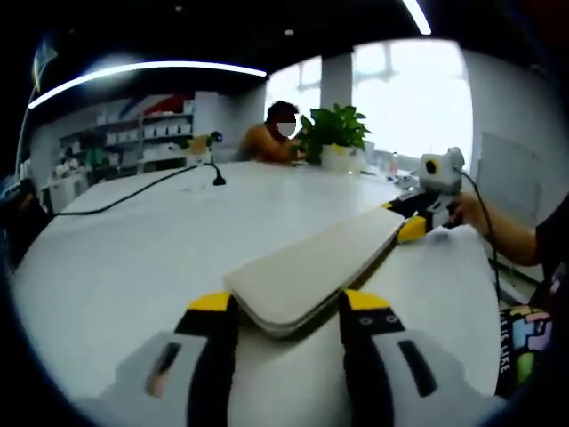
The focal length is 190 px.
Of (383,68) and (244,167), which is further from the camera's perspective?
(383,68)

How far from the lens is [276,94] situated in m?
3.500

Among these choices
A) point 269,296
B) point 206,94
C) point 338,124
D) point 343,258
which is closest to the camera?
point 269,296

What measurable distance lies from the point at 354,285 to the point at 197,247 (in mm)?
161

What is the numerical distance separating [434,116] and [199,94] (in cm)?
505.8

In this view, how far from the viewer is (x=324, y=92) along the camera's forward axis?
2.579 meters

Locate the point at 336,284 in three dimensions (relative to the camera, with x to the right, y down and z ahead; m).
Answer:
(0.029, 0.045, 0.107)

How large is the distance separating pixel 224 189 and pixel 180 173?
15.35 inches

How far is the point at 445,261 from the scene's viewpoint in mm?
162

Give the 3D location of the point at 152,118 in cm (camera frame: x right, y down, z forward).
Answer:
(-328.7, -222.1, 313.7)

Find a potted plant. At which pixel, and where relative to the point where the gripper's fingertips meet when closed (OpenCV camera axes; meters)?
(336, 133), offset (0.238, -0.441, 0.737)

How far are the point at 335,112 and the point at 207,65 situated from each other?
3286 mm

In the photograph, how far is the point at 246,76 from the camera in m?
3.805

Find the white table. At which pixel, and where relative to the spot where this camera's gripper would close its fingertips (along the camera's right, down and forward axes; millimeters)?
[132, 258], offset (-165, 0, 17)

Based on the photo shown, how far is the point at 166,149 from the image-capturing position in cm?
222.9

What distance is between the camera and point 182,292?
0.388 ft

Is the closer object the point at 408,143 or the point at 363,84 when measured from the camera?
the point at 408,143

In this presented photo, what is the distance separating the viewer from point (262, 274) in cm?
11.0

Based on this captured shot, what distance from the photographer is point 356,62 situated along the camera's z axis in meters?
2.043

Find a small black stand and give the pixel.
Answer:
(216, 176)
